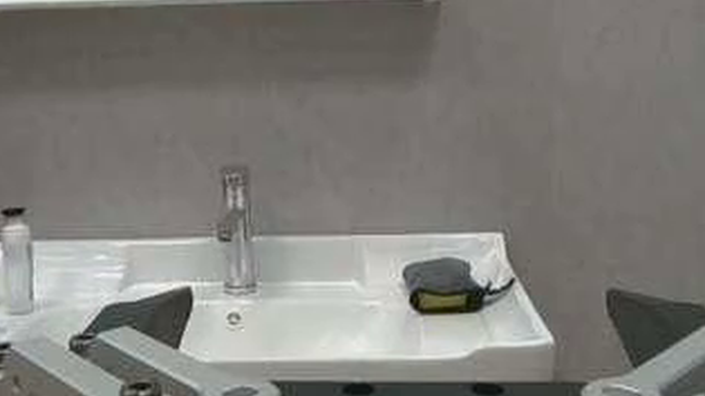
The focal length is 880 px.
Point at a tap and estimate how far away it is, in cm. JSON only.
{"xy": [231, 231], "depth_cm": 123.9}
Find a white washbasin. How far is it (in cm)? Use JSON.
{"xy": [327, 316], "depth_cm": 127.1}
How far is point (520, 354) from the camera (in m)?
0.927
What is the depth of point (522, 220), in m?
1.392
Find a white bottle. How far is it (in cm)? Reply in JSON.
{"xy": [19, 256], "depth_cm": 122.0}
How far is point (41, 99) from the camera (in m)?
1.402
